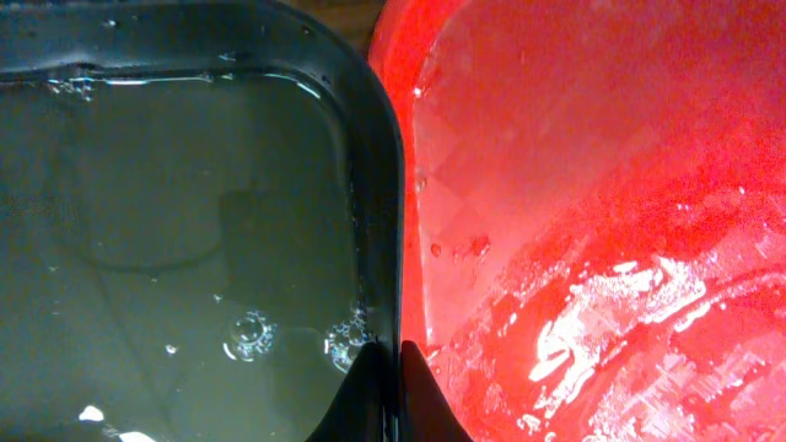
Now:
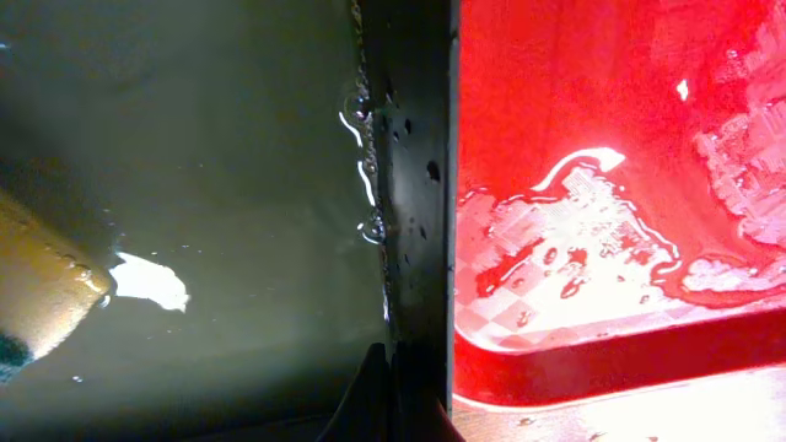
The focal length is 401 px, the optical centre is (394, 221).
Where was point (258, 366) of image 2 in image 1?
out of view
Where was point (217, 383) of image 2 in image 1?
out of view
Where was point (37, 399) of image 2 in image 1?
out of view
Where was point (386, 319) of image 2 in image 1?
out of view
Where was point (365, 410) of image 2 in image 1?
on the gripper
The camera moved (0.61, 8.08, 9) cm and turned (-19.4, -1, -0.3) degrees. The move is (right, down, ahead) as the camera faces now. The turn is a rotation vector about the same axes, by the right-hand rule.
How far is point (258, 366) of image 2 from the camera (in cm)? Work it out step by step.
In image 1: out of view, so can't triangulate
Depth by eye ≈ 11.7 cm
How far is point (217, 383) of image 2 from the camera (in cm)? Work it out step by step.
In image 1: out of view, so can't triangulate
Depth by eye ≈ 11.9 cm
